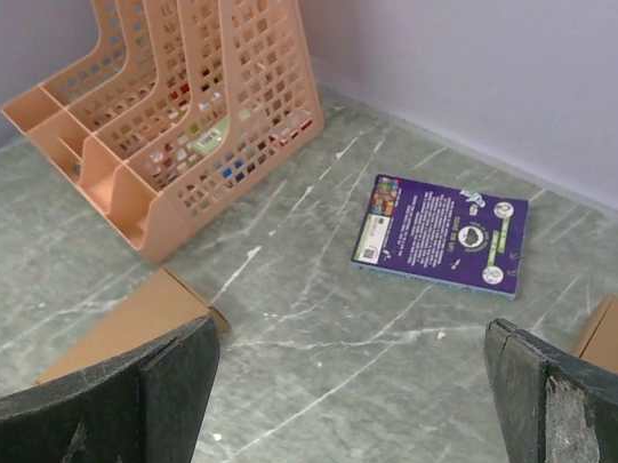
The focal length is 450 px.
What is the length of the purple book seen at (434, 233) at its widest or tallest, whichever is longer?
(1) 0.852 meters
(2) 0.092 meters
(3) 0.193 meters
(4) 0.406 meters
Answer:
3
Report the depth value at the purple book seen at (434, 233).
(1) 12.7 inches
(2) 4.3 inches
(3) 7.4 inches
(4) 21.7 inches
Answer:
4
